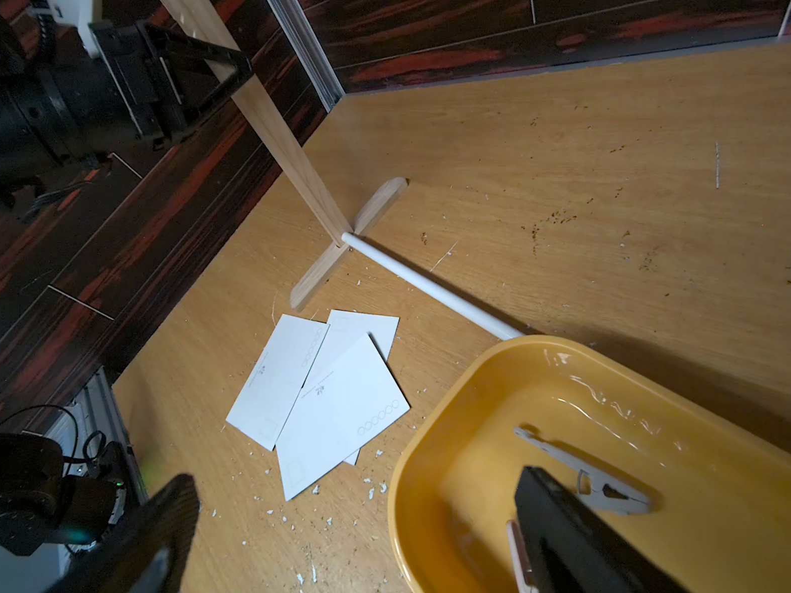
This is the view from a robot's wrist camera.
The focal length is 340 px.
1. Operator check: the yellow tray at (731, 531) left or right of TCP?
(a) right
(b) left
(a) right
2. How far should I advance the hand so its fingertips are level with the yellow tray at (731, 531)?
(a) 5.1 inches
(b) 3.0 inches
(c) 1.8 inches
(c) 1.8 inches
